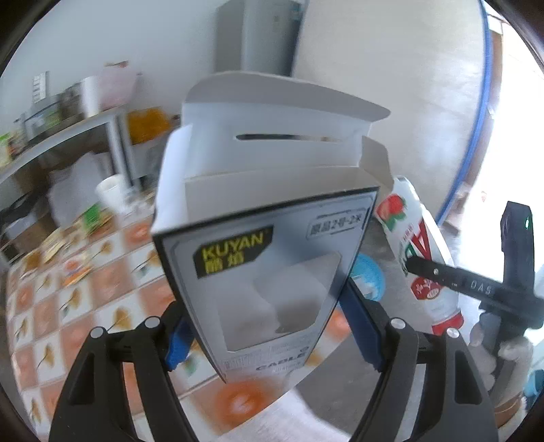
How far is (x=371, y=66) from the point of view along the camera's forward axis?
885 millimetres

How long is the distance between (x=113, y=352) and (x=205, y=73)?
7.616 ft

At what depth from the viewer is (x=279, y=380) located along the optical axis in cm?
20.9

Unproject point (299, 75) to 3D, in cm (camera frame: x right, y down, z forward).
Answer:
(22.1, -124.5, 136.1)

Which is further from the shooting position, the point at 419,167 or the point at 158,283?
the point at 419,167

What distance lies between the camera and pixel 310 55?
3.909 ft

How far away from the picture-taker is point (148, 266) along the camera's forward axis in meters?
0.332

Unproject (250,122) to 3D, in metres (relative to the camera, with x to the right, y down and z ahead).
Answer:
(-0.007, -0.036, 0.064)

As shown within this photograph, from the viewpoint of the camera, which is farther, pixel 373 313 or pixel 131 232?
pixel 131 232

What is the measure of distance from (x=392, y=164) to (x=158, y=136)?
1.705 metres

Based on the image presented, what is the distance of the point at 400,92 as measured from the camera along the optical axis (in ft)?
2.728

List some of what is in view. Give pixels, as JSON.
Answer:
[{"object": "flat grey cardboard box", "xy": [266, 271]}, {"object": "table", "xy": [45, 305]}]

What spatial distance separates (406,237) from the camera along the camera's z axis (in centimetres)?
19.5

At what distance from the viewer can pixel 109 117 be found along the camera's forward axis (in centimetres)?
57.1

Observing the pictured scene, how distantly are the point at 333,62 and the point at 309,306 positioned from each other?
1603mm

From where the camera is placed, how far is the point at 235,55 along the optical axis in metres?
1.270

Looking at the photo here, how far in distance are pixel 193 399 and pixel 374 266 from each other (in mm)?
719

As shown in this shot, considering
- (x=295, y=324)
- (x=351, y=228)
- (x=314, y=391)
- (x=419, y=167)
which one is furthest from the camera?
(x=419, y=167)
